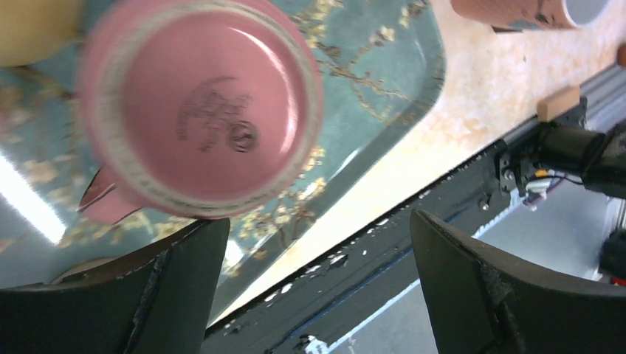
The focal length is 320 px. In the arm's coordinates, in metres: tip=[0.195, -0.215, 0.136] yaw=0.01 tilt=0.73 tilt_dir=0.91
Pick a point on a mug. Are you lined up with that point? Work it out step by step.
Mug: pixel (518, 15)
Spot straight below the gripper: (244, 159)
Error right in the picture ≈ 0.207 m
Error up in the picture ≈ 0.109 m
Picture right, in the arm's axes = (cos(yaw), sin(yaw)) = (cos(0.01), sin(0.01)) = (1.000, 0.010)
Picture up, in the arm's axes = (-sin(yaw), cos(yaw)) = (-0.010, 1.000)
Move = error right × picture right + error up × picture up = 0.207 × (1.000, 0.010) + 0.109 × (-0.010, 1.000) = (0.206, 0.111) m
New position = tip + move = (0.195, -0.215) + (0.206, 0.111) = (0.401, -0.104) m
Length of the move = √(0.206² + 0.111²) = 0.234 m
Lined up (within 0.02 m)? 0.234 ≥ 0.02, so no
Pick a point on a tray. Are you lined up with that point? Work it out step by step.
Tray: pixel (372, 37)
Spot straight below the gripper: (244, 159)
Error right in the picture ≈ 0.114 m
Error up in the picture ≈ 0.093 m
Picture right, in the arm's axes = (cos(yaw), sin(yaw)) = (cos(0.01), sin(0.01)) = (1.000, 0.010)
Picture up, in the arm's axes = (-sin(yaw), cos(yaw)) = (-0.010, 1.000)
Move = error right × picture right + error up × picture up = 0.114 × (1.000, 0.010) + 0.093 × (-0.010, 1.000) = (0.113, 0.094) m
New position = tip + move = (0.195, -0.215) + (0.113, 0.094) = (0.308, -0.121) m
Length of the move = √(0.113² + 0.094²) = 0.147 m
Lined up (within 0.02 m)? 0.147 ≥ 0.02, so no
